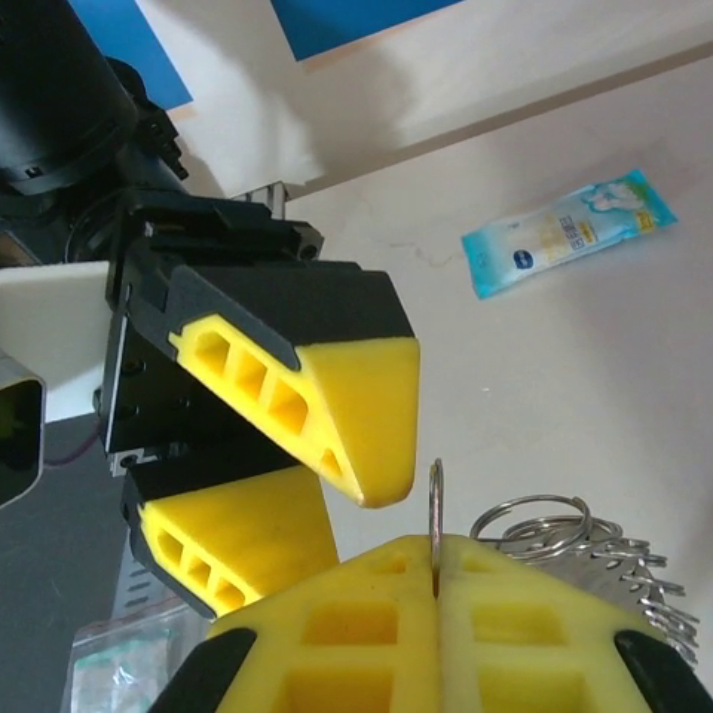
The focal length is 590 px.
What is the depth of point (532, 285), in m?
0.498
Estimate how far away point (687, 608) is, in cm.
31.3
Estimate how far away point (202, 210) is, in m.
0.157
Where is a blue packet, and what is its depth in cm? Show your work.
Location: (606, 214)
Opposite edges: (469, 268), (657, 193)
Apparent size = √((657 - 469)² + (268 - 193)²) = 202 px
True size ≈ 17.6 cm
Depth = focal length × true size / apparent size = 590 × 17.6 / 202 = 51.4 cm
